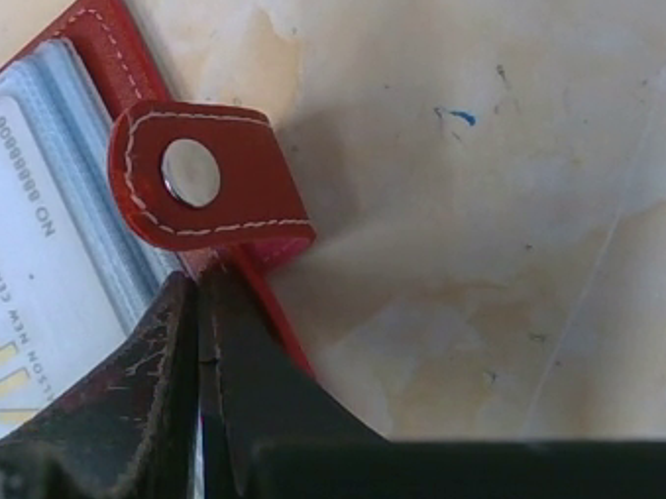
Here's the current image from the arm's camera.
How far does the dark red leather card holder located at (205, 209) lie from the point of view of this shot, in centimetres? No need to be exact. Approximately 12 cm.
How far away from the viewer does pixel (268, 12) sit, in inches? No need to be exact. Depth: 6 in.
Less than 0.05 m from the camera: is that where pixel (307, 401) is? no
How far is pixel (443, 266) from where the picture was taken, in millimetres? I'd say 139 mm.
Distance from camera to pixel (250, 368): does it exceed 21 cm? no
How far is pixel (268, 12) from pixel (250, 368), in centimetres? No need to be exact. That's roughly 7 cm.
